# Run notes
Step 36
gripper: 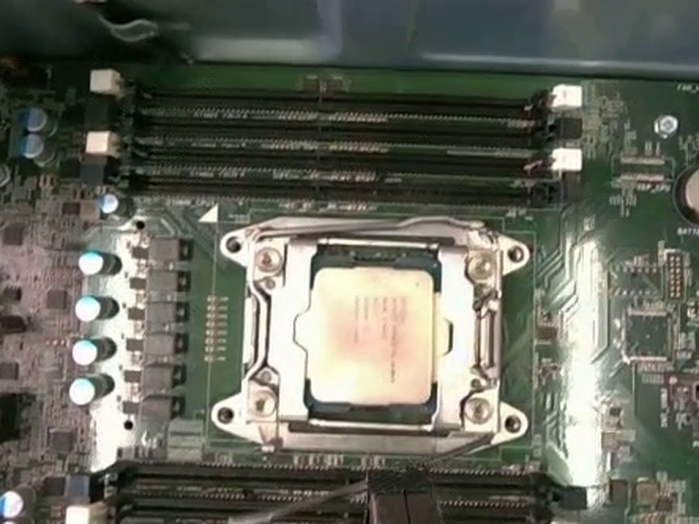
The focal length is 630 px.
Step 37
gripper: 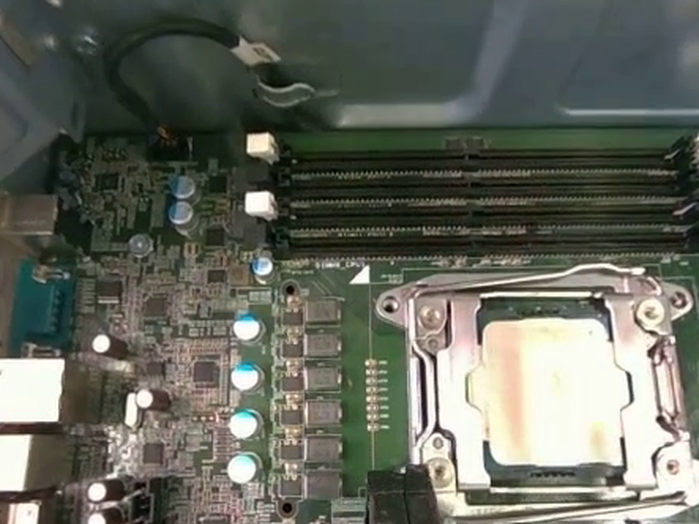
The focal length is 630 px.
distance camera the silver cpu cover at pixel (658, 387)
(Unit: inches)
7.4 inches

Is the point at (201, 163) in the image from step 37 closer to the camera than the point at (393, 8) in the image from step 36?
No

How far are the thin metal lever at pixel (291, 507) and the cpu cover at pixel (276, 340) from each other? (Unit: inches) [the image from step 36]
2.1 inches

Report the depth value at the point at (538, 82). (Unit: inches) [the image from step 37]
7.7 inches

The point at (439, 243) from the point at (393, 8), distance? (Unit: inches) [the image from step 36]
2.9 inches

